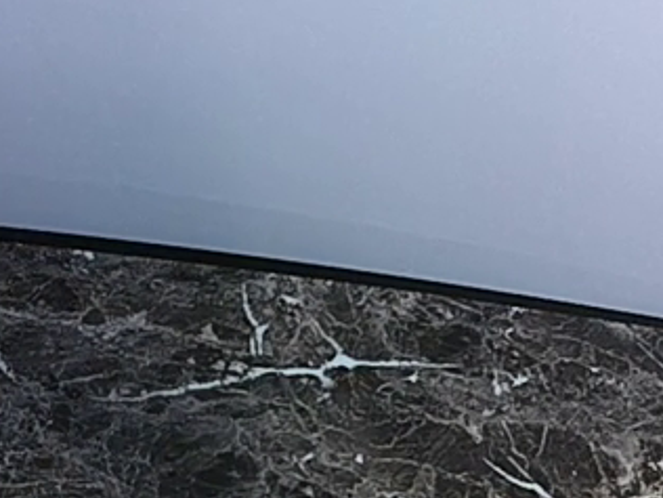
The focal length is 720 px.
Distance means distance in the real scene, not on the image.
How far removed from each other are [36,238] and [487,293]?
40.6 centimetres

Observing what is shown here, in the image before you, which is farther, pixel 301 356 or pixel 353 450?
pixel 301 356

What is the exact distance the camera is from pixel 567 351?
25.31 inches

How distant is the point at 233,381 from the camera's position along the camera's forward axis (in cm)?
49.9

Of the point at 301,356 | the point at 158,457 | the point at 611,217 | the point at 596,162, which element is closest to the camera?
the point at 158,457

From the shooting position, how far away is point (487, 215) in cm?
62.3

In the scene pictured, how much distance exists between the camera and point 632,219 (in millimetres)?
651

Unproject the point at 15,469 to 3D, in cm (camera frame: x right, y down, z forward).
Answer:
(-19.2, 13.1, 39.4)

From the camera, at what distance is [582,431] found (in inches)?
22.59

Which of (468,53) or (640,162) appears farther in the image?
(640,162)

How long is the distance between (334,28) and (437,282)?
276 mm

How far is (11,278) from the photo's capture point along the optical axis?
499mm

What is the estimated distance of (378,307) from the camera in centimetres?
60.2

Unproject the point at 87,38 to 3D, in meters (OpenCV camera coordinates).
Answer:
(-0.162, -0.145, 0.455)

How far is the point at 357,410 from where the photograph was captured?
1.691 ft

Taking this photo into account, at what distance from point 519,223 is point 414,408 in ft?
0.67

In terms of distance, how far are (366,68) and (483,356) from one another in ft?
0.85

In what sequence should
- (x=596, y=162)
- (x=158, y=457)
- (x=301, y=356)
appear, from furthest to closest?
(x=596, y=162), (x=301, y=356), (x=158, y=457)

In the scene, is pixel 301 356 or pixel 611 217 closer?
pixel 301 356

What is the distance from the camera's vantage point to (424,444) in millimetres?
513

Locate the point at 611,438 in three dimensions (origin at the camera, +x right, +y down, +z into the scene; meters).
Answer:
(0.247, 0.159, 0.582)

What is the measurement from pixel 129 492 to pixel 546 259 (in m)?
0.44

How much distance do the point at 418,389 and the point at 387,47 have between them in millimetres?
258
